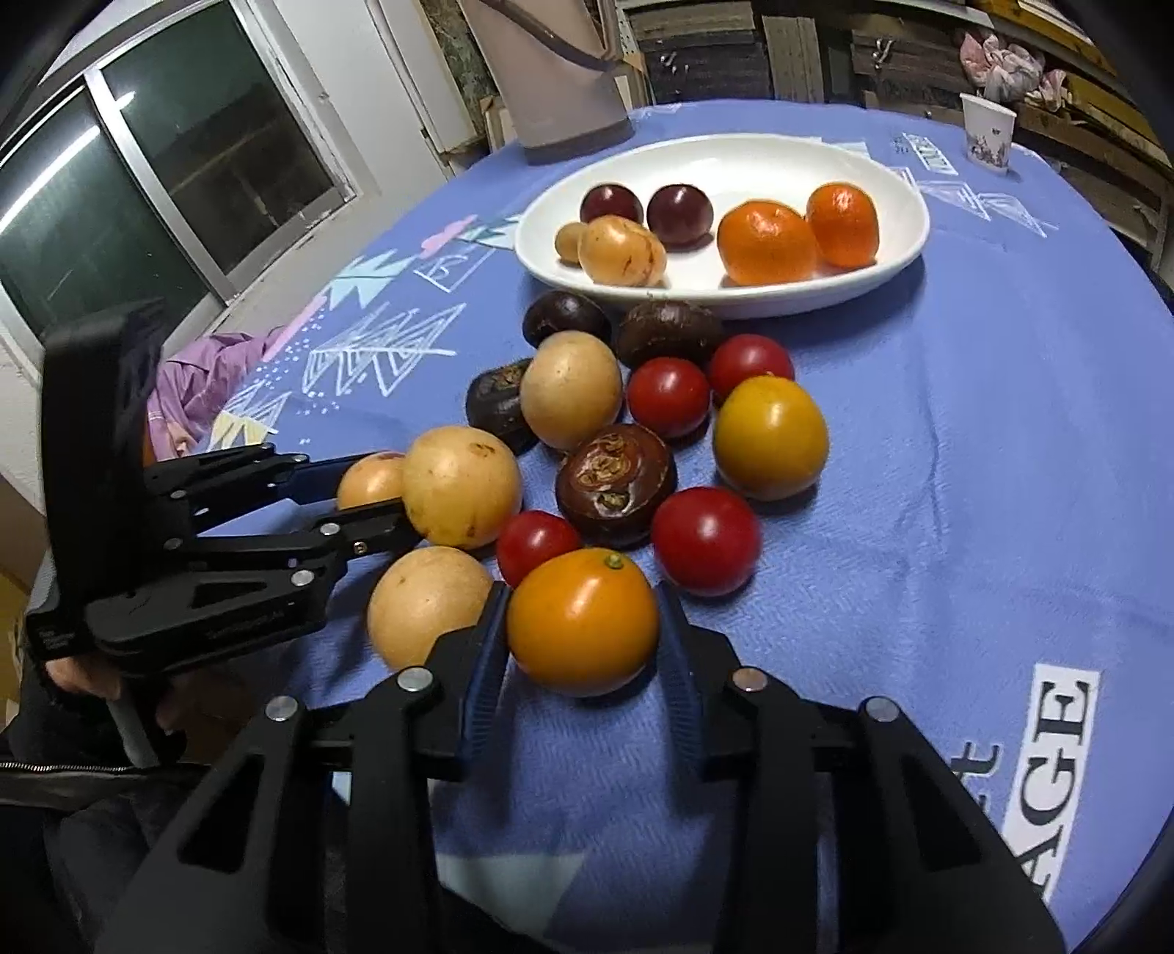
If this image were a map with north pointing up, which of the yellow tomato at (x=771, y=436) or the orange tomato at (x=582, y=623) would lie further north? -> the yellow tomato
Slicing the image top to bottom at a point between the yellow tomato at (x=771, y=436) and the orange tomato at (x=582, y=623), would the yellow tomato at (x=771, y=436) be in the left or right half? -> right
In 'the orange tomato at (x=582, y=623) is ___ the camera than the dark brown fruit at (x=614, y=483)', which phrase, farther from or closer to, would make the sentence wrong? -> farther from
After a quarter turn counterclockwise, is the orange tomato at (x=582, y=623) above or below the yellow tomato at (x=771, y=436)? -> below
